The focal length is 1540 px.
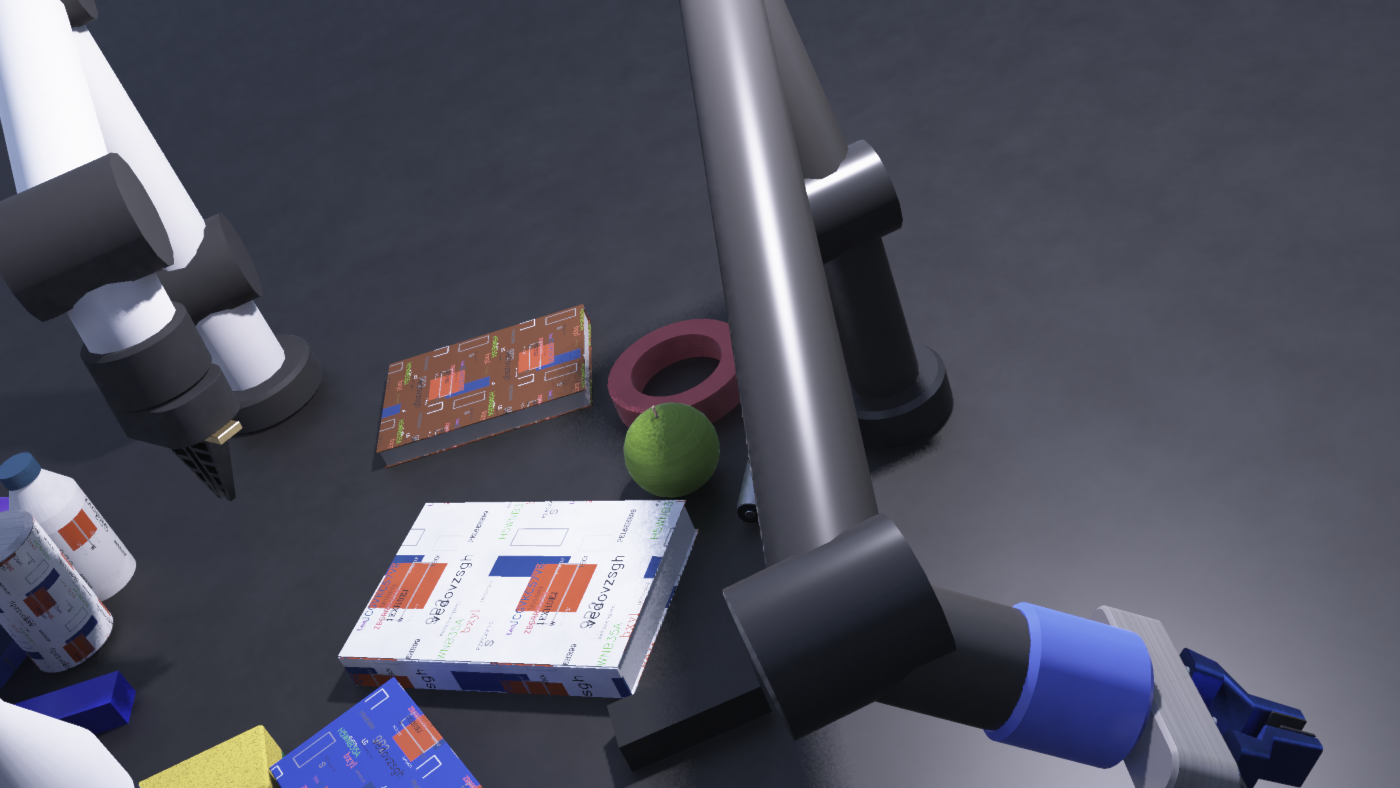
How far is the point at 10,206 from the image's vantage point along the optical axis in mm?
960

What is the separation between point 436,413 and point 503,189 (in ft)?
1.261

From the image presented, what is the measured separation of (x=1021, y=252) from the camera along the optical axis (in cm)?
123.2

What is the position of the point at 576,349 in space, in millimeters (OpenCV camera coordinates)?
(-103, -37, 1291)

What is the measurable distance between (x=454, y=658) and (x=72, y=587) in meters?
0.353

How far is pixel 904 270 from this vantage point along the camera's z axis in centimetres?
126.3

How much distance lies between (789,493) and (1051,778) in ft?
1.073

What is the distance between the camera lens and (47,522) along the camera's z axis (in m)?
1.208

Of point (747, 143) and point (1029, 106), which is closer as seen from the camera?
point (747, 143)

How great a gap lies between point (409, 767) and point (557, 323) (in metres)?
0.476

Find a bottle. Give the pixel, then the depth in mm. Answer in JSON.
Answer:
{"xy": [69, 523], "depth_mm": 1219}

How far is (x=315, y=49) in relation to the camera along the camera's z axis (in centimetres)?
207.1

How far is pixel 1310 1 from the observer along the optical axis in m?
1.383

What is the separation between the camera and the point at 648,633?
1025 millimetres

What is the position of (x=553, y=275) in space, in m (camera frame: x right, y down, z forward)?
(-0.136, -0.110, 1.430)

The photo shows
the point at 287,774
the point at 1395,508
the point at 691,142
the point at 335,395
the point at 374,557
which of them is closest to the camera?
the point at 1395,508

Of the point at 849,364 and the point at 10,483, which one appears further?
the point at 10,483

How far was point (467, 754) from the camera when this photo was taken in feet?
3.294
